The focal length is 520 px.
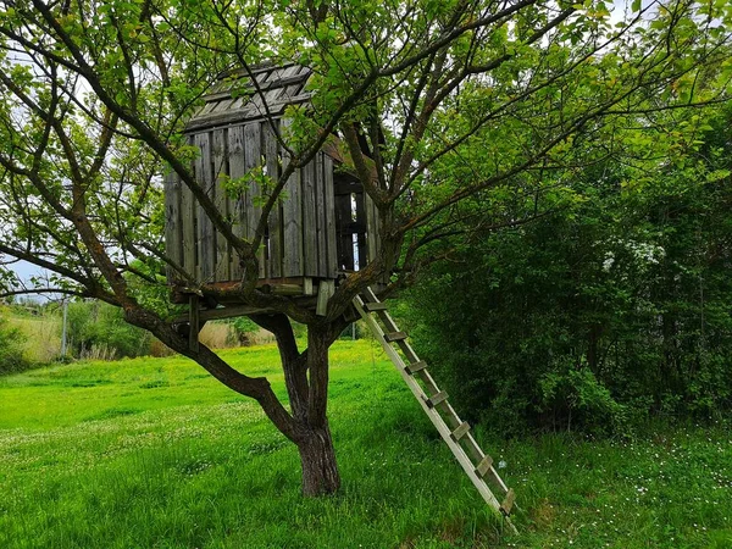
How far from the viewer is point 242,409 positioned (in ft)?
45.1

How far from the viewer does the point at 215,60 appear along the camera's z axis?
4.14 metres

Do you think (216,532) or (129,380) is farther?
(129,380)

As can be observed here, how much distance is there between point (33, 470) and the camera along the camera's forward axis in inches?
344

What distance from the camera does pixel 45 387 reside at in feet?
78.3

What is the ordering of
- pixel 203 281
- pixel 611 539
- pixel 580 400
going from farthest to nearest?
pixel 580 400 → pixel 203 281 → pixel 611 539

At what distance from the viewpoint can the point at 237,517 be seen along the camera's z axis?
17.3 ft

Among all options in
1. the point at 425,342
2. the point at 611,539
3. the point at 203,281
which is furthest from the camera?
the point at 425,342

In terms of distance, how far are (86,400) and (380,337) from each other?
1745 centimetres

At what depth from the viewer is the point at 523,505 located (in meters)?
5.21

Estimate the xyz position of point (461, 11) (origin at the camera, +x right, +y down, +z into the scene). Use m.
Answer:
(0.57, -1.57, 3.12)

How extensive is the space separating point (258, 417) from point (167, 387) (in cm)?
1183

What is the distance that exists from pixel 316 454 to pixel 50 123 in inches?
160

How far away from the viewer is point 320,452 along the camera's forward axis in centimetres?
568

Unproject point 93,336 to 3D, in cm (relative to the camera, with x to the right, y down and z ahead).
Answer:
(-1904, 430, 3641)

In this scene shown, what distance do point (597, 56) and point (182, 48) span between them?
347 cm

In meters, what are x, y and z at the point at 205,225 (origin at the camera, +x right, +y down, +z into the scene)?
(-1.66, -0.51, 5.41)

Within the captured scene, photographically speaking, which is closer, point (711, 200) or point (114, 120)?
point (114, 120)

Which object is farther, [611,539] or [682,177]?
[682,177]

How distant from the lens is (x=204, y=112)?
18.4 feet

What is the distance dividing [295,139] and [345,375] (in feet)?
54.6

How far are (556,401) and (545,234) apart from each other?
8.11ft

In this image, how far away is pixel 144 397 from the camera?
748 inches
